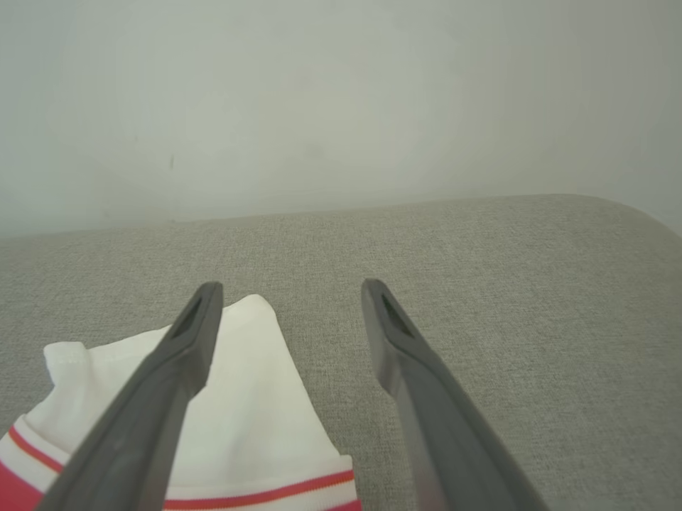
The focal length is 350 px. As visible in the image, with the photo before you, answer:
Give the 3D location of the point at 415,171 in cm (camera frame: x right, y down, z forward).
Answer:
(9.4, -10.6, 46.0)

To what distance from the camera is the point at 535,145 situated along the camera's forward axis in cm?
45.3

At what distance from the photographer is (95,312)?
210 mm

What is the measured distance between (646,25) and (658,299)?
33.4 cm

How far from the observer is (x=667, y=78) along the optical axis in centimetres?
41.5

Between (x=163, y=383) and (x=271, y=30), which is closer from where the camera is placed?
(x=163, y=383)

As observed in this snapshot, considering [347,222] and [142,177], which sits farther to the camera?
[142,177]

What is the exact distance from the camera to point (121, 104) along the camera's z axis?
379 millimetres

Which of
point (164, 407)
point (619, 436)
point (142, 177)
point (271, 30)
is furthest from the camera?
point (142, 177)

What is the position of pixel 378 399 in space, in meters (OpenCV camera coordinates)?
(0.018, 0.068, 0.162)

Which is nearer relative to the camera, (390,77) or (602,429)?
(602,429)

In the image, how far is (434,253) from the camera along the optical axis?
24.8cm

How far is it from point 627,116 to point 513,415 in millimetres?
448

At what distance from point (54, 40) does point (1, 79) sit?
85mm

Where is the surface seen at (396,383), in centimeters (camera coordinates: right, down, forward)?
(1.3, 3.0, 8.2)

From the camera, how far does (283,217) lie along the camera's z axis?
30.1cm

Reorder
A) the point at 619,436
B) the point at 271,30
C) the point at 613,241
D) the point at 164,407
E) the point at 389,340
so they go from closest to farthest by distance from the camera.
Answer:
the point at 164,407
the point at 389,340
the point at 619,436
the point at 613,241
the point at 271,30

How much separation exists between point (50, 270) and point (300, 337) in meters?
0.219

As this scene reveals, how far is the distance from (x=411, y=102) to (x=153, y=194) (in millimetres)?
340

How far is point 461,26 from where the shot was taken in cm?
37.0

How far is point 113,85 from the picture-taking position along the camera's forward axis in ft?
1.203

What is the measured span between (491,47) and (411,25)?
88 mm

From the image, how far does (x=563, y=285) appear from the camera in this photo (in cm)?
22.2
